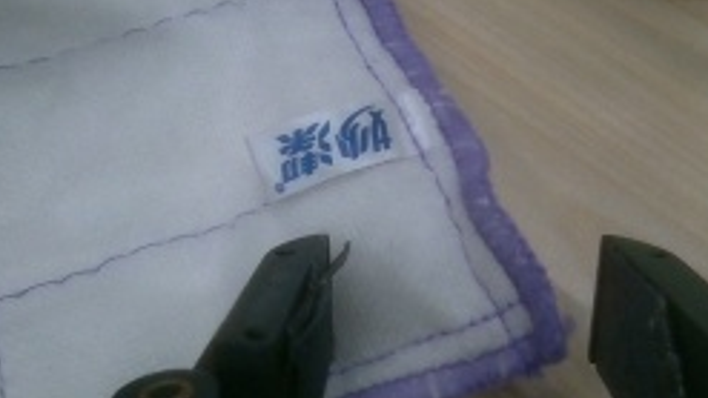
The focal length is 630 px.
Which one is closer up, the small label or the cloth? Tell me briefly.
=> The small label, it seems.
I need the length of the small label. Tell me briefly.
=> close to 3.0cm
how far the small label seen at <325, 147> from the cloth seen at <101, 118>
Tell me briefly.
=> roughly 5.7cm
